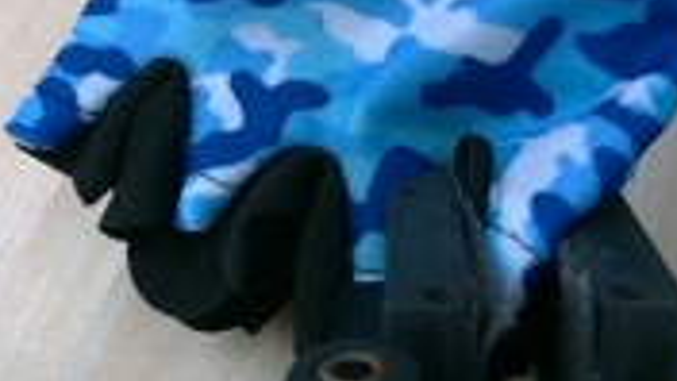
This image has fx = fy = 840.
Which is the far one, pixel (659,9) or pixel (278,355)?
pixel (278,355)
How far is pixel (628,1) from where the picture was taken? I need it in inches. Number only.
3.2
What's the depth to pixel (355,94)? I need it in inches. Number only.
3.7
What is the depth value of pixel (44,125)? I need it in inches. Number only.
4.0
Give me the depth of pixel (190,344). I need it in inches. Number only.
5.3
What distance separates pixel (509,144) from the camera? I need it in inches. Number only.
3.5
